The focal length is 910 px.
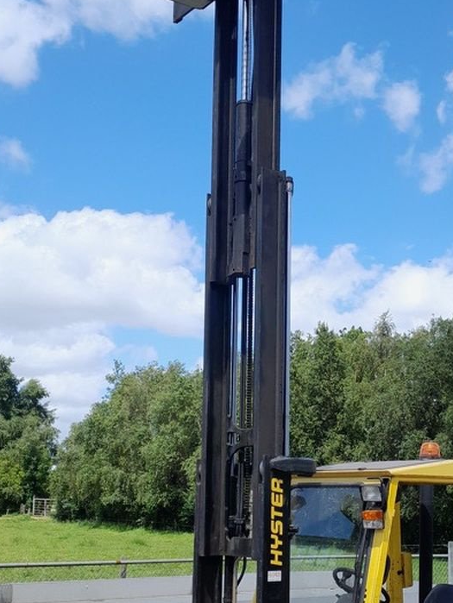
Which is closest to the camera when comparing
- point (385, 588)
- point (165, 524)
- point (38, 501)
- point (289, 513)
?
point (289, 513)

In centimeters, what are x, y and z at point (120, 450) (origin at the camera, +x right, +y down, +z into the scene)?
(-595, 837, 5102)

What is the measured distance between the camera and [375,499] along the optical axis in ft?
15.4

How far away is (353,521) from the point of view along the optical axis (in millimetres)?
4834

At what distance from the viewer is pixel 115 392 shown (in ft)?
180

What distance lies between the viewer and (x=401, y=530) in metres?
5.74

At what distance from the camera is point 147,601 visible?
32.7 ft

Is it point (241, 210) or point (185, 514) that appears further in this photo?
point (185, 514)

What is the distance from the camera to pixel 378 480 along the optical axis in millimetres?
4760

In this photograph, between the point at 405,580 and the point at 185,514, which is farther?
the point at 185,514

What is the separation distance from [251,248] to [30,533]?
42236mm

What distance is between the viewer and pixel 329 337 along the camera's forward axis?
37291 millimetres

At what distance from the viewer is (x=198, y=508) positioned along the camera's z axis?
5.00 metres

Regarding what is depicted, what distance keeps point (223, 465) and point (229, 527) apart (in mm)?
341

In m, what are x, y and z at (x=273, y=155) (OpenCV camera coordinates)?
(0.27, -0.81, 5.20)

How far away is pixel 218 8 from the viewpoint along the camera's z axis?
226 inches

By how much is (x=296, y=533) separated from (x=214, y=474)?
1.84 feet

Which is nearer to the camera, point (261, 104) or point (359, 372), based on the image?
point (261, 104)

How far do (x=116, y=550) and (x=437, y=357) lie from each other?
44.5ft

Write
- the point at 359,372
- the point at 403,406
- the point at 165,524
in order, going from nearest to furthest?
the point at 403,406 < the point at 359,372 < the point at 165,524

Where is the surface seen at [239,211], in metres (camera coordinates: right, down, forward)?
(0.08, -0.50, 5.27)

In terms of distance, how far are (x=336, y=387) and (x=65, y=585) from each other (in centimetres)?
2775

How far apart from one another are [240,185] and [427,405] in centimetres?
2457
